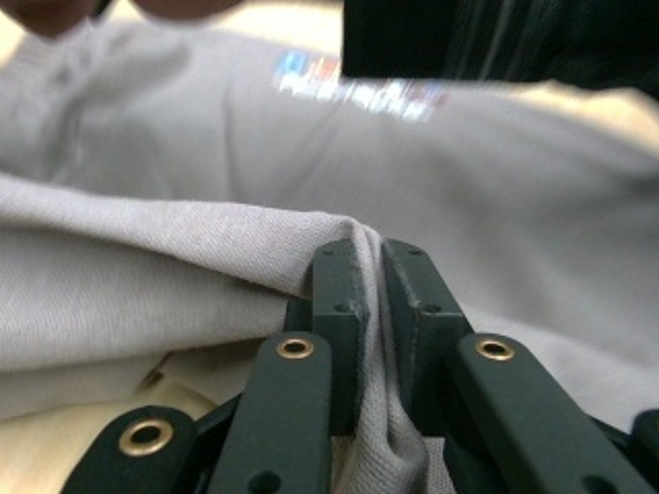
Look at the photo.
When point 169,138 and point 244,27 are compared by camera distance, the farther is point 244,27.
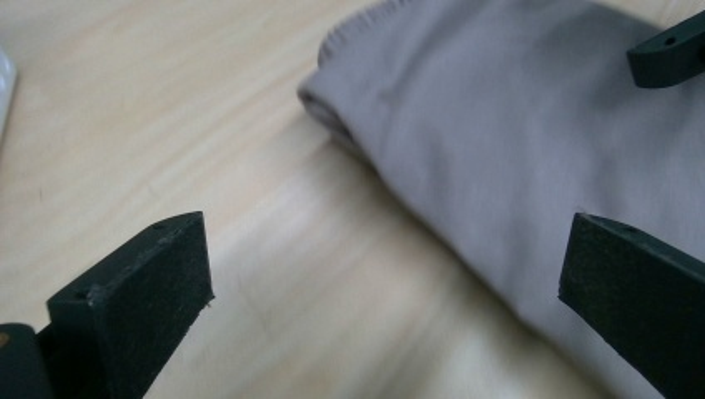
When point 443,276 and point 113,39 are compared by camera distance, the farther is point 113,39.
